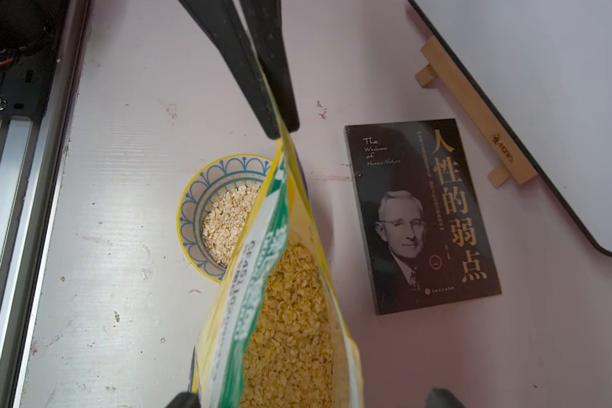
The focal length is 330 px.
Quick one: in the image, is the dark book down or up from the wooden stand located at column 441, row 68? down
Horizontal centring check: should the dark book move left or right, with the camera held still? left
